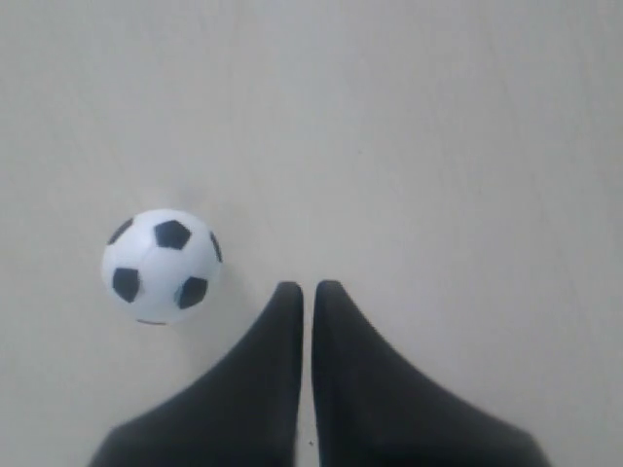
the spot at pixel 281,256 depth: 166 mm
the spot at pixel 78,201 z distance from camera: 168 mm
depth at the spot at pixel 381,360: 79 mm
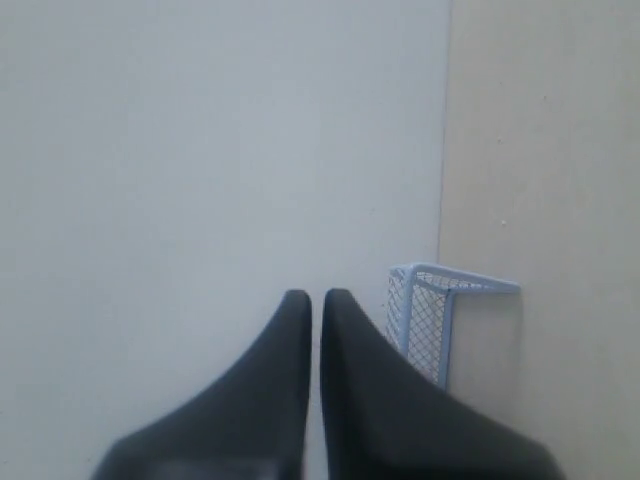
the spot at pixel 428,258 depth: 533 mm
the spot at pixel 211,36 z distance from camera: 454 mm
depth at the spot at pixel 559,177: 429 mm
